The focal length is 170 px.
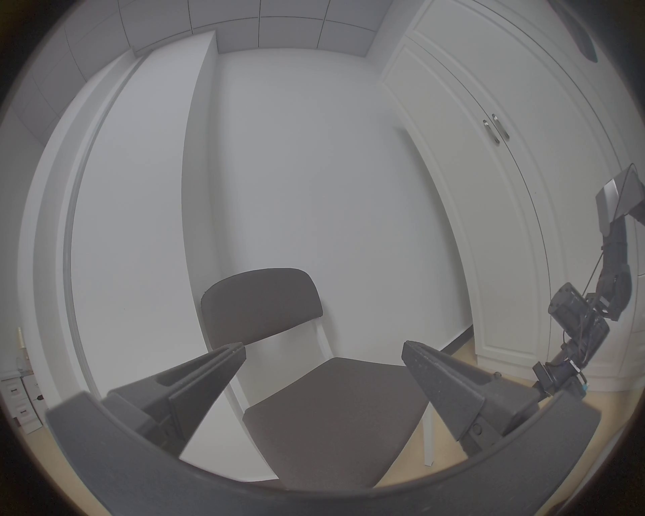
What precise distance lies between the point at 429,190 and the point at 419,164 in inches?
8.27

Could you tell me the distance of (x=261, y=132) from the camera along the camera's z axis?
797mm

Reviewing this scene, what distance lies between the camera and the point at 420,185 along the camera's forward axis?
0.989 meters

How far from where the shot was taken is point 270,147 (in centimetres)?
79.4

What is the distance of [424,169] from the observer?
1026 mm

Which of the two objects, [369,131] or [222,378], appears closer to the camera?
[222,378]

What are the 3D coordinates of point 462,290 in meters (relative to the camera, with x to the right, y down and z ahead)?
(0.935, 0.213, 0.951)

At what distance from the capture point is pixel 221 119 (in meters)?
0.756

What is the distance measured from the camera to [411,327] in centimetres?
82.4

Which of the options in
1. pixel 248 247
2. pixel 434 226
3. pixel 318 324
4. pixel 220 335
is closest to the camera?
pixel 220 335

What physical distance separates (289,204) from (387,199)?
53.4cm

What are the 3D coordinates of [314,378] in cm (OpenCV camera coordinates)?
(-2.3, 36.0, 46.0)

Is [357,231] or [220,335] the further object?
[357,231]

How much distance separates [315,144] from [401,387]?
43.00 inches

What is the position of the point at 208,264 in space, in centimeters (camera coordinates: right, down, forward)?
(-39.9, 2.1, 54.2)

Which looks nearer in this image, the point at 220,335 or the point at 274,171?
the point at 220,335

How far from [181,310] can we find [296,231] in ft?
1.747

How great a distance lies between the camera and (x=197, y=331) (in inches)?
14.52

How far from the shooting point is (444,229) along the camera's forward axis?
0.982 meters

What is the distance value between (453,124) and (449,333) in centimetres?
113.9

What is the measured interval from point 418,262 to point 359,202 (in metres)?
0.460

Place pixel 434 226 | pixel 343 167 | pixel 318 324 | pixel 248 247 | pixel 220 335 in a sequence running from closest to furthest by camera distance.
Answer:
pixel 220 335 < pixel 318 324 < pixel 248 247 < pixel 343 167 < pixel 434 226

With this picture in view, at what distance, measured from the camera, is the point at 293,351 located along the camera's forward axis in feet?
2.203
